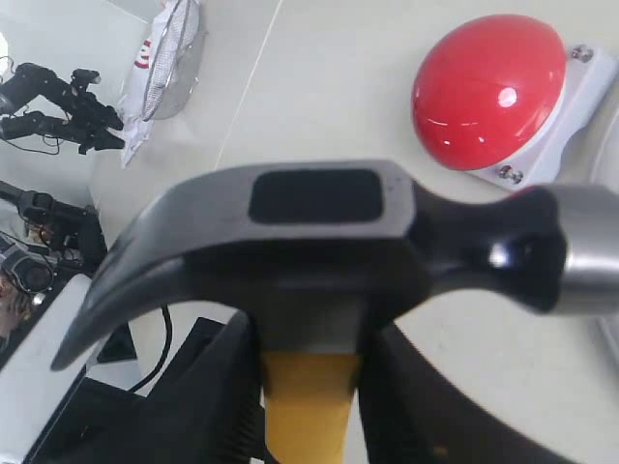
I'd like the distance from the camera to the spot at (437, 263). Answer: 7.5 centimeters
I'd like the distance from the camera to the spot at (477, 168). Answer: 27.2 centimeters
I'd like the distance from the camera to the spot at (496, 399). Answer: 26.2 centimeters
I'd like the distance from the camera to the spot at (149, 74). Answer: 100.3 centimeters
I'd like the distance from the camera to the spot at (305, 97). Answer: 56.1 centimeters
